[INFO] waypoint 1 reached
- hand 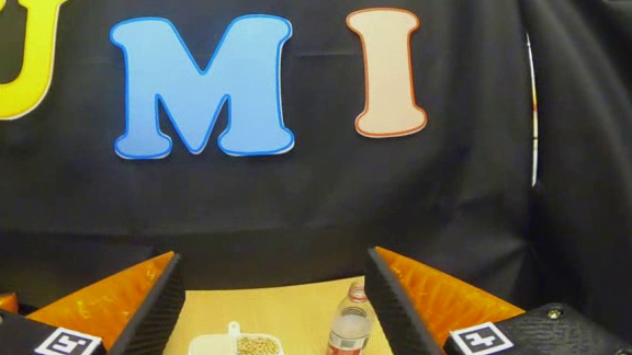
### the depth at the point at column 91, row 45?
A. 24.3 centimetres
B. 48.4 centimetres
B. 48.4 centimetres

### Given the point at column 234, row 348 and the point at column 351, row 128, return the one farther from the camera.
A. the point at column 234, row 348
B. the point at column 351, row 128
B. the point at column 351, row 128

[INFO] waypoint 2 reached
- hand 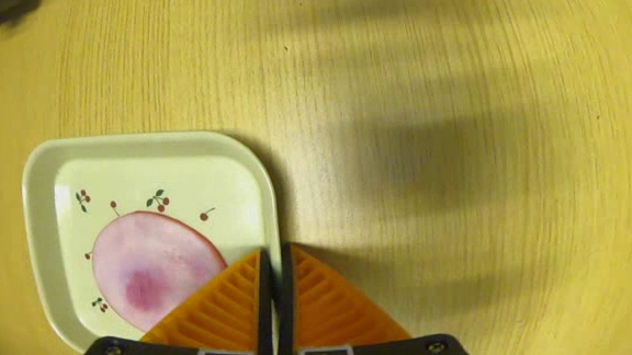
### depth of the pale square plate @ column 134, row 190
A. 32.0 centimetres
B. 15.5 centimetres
B. 15.5 centimetres

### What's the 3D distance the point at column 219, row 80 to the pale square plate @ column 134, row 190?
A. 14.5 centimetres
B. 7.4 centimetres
B. 7.4 centimetres

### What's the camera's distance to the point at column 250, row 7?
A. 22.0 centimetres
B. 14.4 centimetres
B. 14.4 centimetres

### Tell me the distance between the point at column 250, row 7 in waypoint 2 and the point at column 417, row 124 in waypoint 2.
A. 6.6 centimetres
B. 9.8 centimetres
B. 9.8 centimetres

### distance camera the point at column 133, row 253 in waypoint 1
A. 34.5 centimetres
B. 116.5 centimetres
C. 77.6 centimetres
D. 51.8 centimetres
D. 51.8 centimetres

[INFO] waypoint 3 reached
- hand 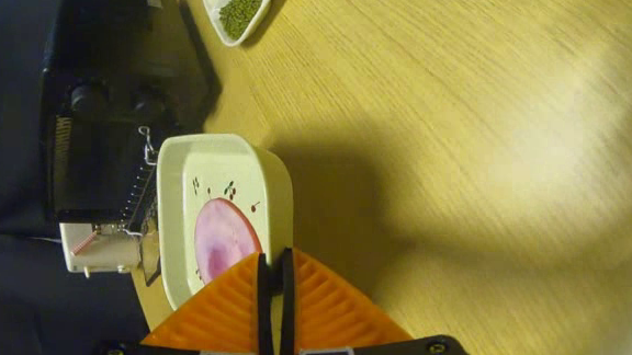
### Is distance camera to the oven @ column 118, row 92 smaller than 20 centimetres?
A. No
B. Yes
A. No

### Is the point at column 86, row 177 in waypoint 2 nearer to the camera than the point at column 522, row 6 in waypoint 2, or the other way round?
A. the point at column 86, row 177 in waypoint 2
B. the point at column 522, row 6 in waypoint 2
B. the point at column 522, row 6 in waypoint 2

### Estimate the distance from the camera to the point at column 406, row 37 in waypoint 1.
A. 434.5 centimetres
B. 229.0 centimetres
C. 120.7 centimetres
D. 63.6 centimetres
D. 63.6 centimetres

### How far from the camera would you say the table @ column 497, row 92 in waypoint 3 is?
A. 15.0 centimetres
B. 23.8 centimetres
A. 15.0 centimetres

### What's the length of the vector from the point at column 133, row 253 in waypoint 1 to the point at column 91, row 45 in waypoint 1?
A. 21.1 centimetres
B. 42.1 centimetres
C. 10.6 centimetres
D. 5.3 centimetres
B. 42.1 centimetres

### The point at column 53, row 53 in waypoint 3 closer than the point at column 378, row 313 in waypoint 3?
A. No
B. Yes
A. No

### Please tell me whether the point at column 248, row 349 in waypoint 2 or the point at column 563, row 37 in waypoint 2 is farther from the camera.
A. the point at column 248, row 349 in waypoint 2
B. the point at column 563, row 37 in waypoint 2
B. the point at column 563, row 37 in waypoint 2

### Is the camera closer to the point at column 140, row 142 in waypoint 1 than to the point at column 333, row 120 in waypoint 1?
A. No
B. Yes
B. Yes

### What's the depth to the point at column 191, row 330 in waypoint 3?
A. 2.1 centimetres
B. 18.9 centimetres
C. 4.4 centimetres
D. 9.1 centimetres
D. 9.1 centimetres

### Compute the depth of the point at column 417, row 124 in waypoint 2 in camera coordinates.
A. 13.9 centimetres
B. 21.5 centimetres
A. 13.9 centimetres

